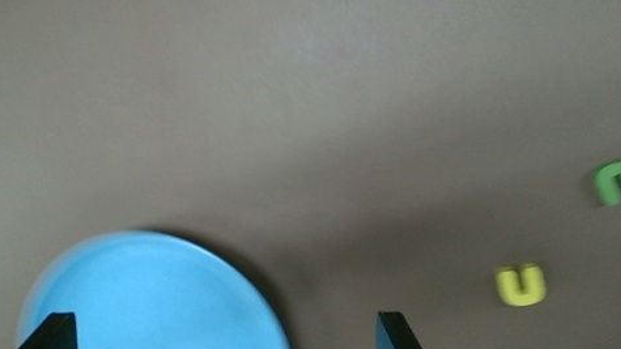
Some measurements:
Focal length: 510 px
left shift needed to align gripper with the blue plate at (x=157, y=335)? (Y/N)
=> Y
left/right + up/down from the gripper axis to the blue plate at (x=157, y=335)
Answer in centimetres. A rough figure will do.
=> 6 to the left; 10 down
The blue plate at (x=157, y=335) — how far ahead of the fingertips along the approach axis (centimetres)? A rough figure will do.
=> 19
